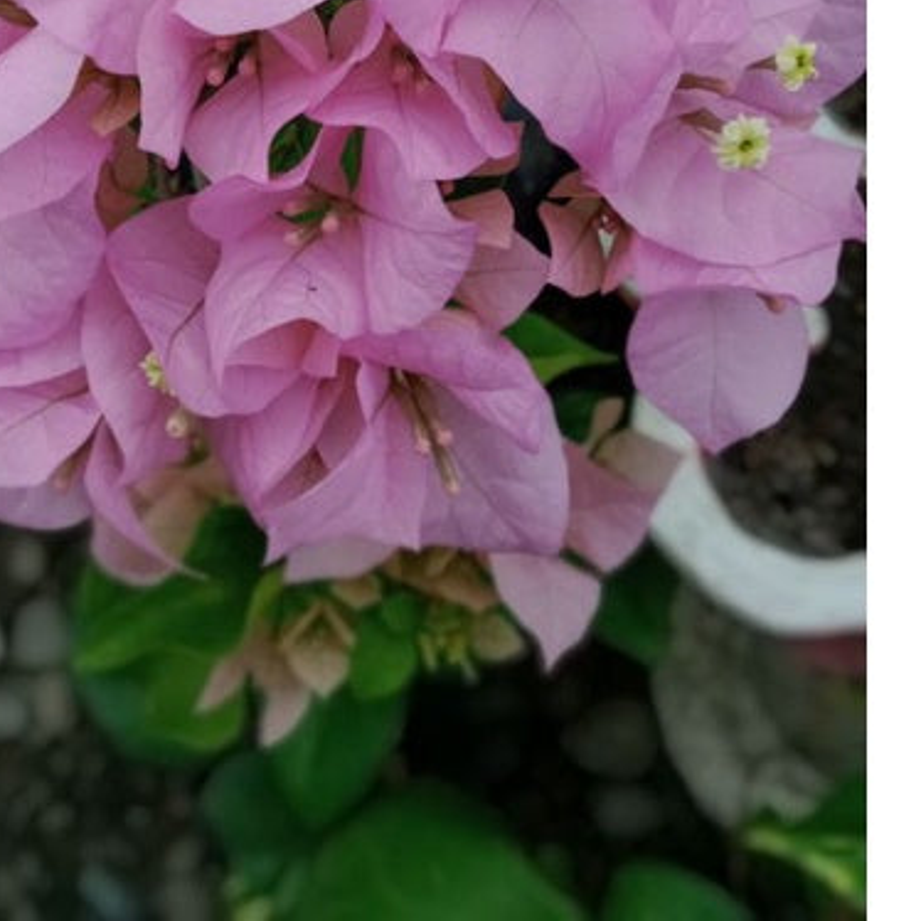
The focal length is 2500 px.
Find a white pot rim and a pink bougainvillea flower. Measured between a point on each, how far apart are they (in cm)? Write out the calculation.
White pot rim: pixel (744, 552), depth ≈ 59.0 cm
Pink bougainvillea flower: pixel (331, 249), depth ≈ 42.9 cm
Gap across the image ≈ 12.4 cm
Depth gap = 59.0 - 42.9 = 16.1 cm
Straight-line distance = √(gap across the image² + depth gap²) = √(12.4² + 16.1²) = 20.3 cm
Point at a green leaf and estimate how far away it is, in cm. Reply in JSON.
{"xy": [427, 868], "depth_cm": 63.8}
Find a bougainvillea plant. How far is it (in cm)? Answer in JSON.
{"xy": [345, 144], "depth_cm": 44.0}
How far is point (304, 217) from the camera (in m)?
0.435
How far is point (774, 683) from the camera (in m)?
0.641
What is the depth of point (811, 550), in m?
0.595
